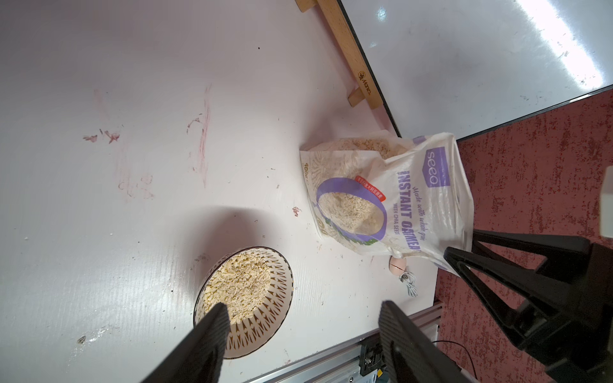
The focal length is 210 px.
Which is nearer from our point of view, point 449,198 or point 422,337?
point 422,337

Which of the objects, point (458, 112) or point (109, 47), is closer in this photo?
point (109, 47)

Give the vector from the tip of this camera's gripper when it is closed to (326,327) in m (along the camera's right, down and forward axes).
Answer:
(0.042, 0.188, 0.304)

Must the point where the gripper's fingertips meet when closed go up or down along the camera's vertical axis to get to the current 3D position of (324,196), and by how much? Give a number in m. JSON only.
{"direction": "up", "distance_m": 0.042}

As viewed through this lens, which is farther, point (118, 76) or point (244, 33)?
point (244, 33)

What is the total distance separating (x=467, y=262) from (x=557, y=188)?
0.61 metres

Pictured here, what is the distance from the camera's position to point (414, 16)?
28.0 cm

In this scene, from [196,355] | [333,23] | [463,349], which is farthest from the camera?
[463,349]

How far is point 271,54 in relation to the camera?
295mm

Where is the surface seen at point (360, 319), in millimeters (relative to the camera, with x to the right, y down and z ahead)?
(122, 260, 461)

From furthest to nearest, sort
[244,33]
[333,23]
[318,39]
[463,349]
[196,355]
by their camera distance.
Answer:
[463,349]
[318,39]
[333,23]
[244,33]
[196,355]

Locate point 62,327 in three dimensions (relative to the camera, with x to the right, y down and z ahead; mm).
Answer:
(-219, 117, 194)

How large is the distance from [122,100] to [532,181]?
88.3 centimetres

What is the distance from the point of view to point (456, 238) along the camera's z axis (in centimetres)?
20.9

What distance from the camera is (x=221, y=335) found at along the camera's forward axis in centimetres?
8.8

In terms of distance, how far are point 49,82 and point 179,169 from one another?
11.6cm

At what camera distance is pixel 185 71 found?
23.7cm

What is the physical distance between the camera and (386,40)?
0.30 metres

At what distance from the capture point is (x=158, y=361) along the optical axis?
0.24 metres

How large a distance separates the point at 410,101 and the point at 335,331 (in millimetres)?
414

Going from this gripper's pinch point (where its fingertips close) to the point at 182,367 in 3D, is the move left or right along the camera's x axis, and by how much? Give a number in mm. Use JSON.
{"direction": "left", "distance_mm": 35}

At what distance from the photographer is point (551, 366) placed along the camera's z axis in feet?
0.51

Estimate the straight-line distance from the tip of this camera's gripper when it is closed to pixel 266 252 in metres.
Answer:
0.17

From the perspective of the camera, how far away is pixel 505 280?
17.3 centimetres

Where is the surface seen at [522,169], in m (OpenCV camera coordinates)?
(0.613, -0.055, 0.603)

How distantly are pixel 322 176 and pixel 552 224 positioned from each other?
2.186 ft

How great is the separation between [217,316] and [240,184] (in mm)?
211
